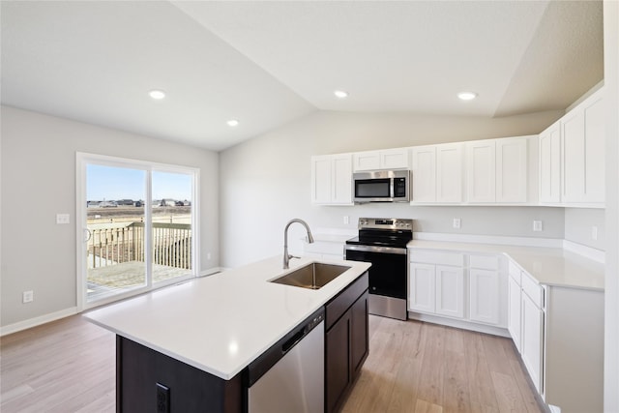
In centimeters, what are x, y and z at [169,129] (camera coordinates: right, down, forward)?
(-208, -115, 415)

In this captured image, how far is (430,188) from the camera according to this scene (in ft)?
11.2

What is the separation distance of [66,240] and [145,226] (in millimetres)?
1002

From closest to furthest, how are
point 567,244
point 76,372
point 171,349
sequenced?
point 171,349 < point 76,372 < point 567,244

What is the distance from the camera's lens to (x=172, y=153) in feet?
15.3

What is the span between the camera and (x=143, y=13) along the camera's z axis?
2074 millimetres

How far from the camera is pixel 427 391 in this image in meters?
2.10

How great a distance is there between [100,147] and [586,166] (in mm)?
5024

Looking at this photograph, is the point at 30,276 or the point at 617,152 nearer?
the point at 617,152

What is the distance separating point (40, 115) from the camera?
3178 millimetres

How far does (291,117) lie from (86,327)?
153 inches

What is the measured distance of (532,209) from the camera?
315 centimetres

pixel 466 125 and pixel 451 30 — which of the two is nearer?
pixel 451 30

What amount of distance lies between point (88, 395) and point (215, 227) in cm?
357

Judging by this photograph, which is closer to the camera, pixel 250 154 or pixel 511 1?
pixel 511 1

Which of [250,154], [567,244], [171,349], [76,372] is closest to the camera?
[171,349]

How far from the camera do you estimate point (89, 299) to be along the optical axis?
3.67 metres

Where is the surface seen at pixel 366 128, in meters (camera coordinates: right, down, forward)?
(0.84, -1.16, 4.14)

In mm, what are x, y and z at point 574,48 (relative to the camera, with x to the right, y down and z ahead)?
(1721, -1022, 1812)

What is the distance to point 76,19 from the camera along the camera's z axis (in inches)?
80.4

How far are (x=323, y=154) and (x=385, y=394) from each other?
10.8 feet

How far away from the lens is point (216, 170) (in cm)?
551

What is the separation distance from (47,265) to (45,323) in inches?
25.8
